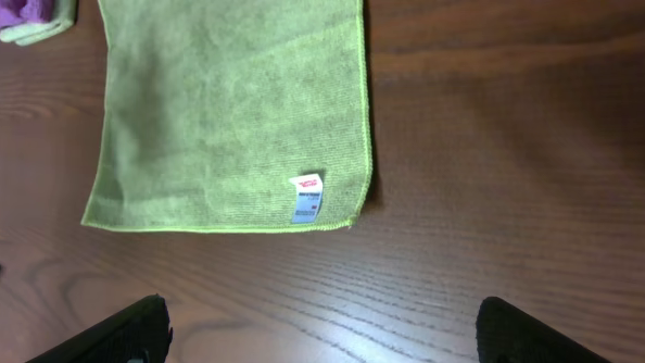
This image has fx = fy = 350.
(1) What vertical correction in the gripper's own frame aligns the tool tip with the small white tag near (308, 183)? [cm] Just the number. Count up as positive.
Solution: -2.5
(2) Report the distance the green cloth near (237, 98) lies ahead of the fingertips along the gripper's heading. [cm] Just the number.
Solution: 22.1
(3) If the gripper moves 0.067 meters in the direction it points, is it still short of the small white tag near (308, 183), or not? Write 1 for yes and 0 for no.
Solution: 1
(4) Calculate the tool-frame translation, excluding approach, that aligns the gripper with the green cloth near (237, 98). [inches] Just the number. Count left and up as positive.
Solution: 2.7, 0.9
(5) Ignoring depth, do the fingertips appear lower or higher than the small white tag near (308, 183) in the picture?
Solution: lower
